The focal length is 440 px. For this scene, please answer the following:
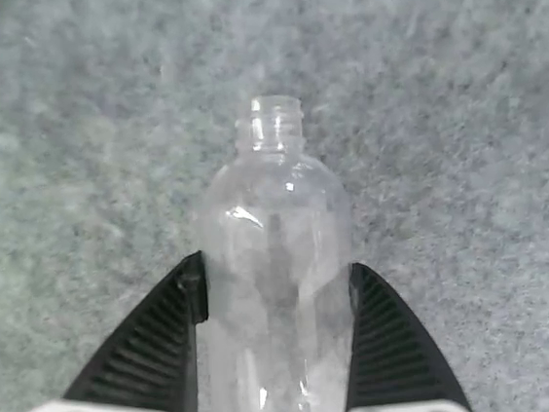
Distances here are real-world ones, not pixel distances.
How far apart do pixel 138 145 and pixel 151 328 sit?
0.197 feet

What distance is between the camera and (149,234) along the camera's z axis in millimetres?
147

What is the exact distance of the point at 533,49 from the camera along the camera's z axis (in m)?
0.13

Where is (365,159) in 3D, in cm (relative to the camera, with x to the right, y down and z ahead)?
(2.9, -1.5, 14.0)

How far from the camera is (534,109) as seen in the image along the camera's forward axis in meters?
0.13

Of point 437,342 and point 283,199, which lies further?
point 437,342

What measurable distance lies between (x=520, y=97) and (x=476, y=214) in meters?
0.04

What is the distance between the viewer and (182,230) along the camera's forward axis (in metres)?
0.15

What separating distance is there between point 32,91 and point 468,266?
0.15 meters

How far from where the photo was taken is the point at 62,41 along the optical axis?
5.02 inches

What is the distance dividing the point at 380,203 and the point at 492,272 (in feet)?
0.17

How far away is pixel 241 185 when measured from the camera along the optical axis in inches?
5.01

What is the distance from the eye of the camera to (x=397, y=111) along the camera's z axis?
13.5 centimetres

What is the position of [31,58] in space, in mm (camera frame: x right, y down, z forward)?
(-69, -42, 129)

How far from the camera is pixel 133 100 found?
0.13 m

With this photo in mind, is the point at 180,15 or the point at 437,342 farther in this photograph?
the point at 437,342
